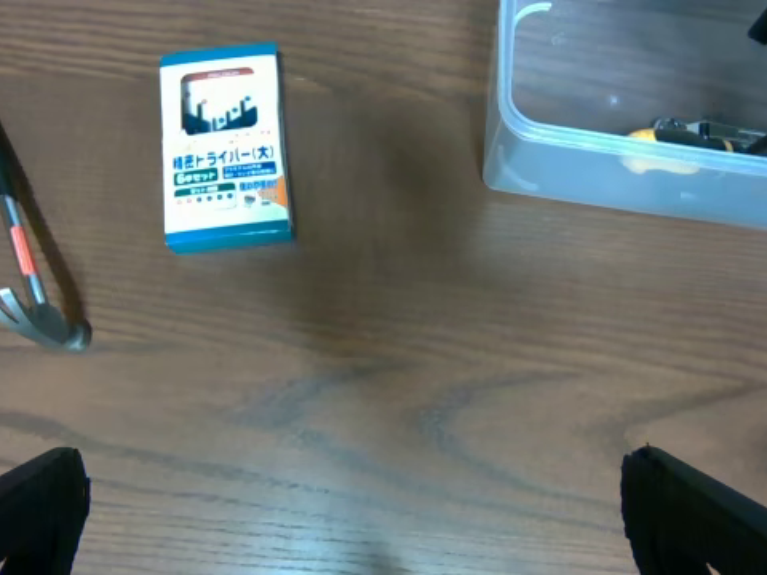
claw tip to the blue-and-white box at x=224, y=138 distance: 28.0 cm
sideways alignment to the container at x=608, y=64: 16.7 cm to the right
gripper advance needed to reach the container at x=608, y=64: 32.6 cm
